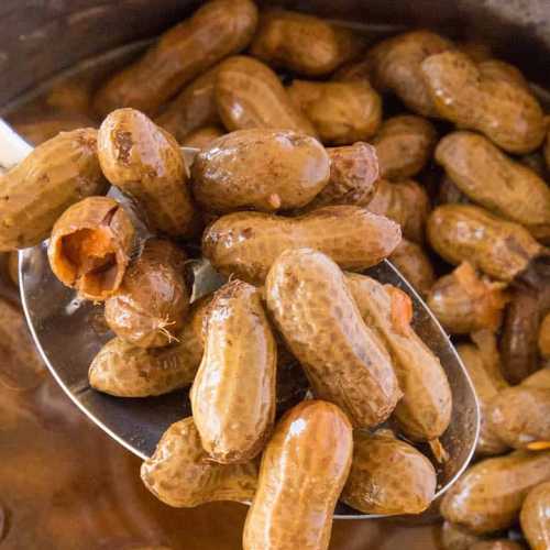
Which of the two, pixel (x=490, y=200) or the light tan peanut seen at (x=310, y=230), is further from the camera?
pixel (x=490, y=200)
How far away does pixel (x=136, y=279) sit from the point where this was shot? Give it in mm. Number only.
250
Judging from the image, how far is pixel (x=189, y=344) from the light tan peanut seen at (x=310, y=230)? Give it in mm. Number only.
35
